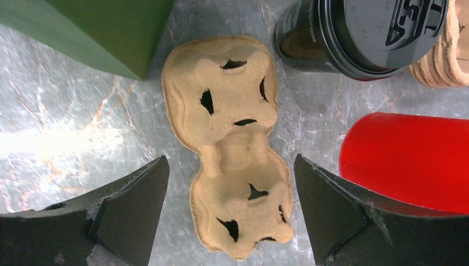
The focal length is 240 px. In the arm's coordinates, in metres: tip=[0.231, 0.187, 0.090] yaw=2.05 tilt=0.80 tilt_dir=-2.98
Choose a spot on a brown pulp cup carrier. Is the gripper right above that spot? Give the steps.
Brown pulp cup carrier: pixel (220, 85)
Going straight down, the gripper lands at: (211, 145)
Offset right in the picture ≈ 0.003 m
Offset up in the picture ≈ 0.048 m
Picture right, in the arm's axes = (cos(yaw), sin(yaw)) = (cos(2.05), sin(2.05)) = (-0.461, 0.887)
Picture up, in the arm's axes = (-sin(yaw), cos(yaw)) = (-0.887, -0.461)
Move = offset right × picture right + offset up × picture up = 0.003 × (-0.461, 0.887) + 0.048 × (-0.887, -0.461) = (-0.044, -0.019) m
Goal = tip + move = (0.231, 0.187) + (-0.044, -0.019) = (0.187, 0.168) m
Distance to move = √((-0.044)² + (-0.019)²) = 0.048 m
Lined up (within 0.02 m)? 0.048 ≥ 0.02, so no
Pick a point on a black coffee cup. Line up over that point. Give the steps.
Black coffee cup: pixel (357, 38)
Going straight down, the gripper lands at: (211, 145)
Offset right in the picture ≈ 0.070 m
Offset up in the picture ≈ 0.073 m
Picture right, in the arm's axes = (cos(yaw), sin(yaw)) = (cos(2.05), sin(2.05)) = (-0.461, 0.887)
Picture up, in the arm's axes = (-sin(yaw), cos(yaw)) = (-0.887, -0.461)
Move = offset right × picture right + offset up × picture up = 0.070 × (-0.461, 0.887) + 0.073 × (-0.887, -0.461) = (-0.097, 0.028) m
Goal = tip + move = (0.231, 0.187) + (-0.097, 0.028) = (0.134, 0.215) m
Distance to move = √((-0.097)² + 0.028²) = 0.101 m
Already lined up (within 0.02 m)? 0.101 ≥ 0.02, so no
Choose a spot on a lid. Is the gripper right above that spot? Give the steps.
Lid: pixel (385, 30)
Going straight down, the gripper lands at: (211, 145)
Offset right in the picture ≈ 0.092 m
Offset up in the picture ≈ 0.080 m
Picture right, in the arm's axes = (cos(yaw), sin(yaw)) = (cos(2.05), sin(2.05)) = (-0.461, 0.887)
Picture up, in the arm's axes = (-sin(yaw), cos(yaw)) = (-0.887, -0.461)
Move = offset right × picture right + offset up × picture up = 0.092 × (-0.461, 0.887) + 0.080 × (-0.887, -0.461) = (-0.113, 0.045) m
Goal = tip + move = (0.231, 0.187) + (-0.113, 0.045) = (0.118, 0.232) m
Distance to move = √((-0.113)² + 0.045²) = 0.122 m
Lined up (within 0.02 m)? 0.122 ≥ 0.02, so no
